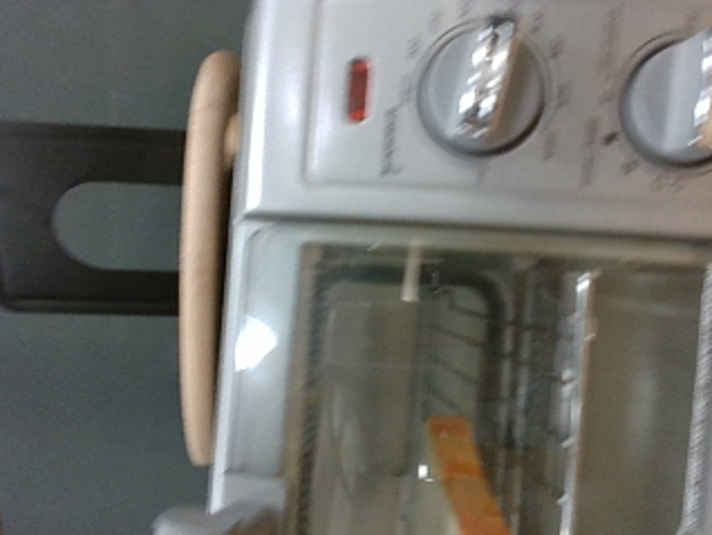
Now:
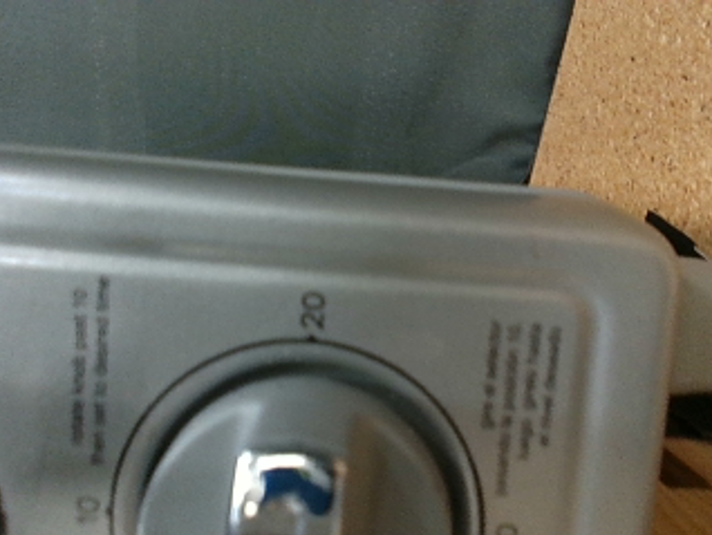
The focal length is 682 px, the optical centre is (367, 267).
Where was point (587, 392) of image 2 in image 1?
out of view
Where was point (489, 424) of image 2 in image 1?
out of view
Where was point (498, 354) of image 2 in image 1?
out of view
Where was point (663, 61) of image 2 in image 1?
out of view
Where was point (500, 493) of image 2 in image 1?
out of view
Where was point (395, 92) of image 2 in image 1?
hidden
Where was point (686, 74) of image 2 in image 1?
out of view
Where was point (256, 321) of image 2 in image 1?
[665, 28]
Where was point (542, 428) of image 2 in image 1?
out of view
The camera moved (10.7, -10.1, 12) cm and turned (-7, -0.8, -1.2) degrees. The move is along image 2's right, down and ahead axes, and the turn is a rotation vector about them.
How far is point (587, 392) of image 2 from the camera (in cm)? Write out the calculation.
Same point in image 1: out of view, so can't triangulate
Depth ≈ 8.0 cm
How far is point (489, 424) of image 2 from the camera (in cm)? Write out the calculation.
Same point in image 1: out of view, so can't triangulate
Depth ≈ 7.9 cm
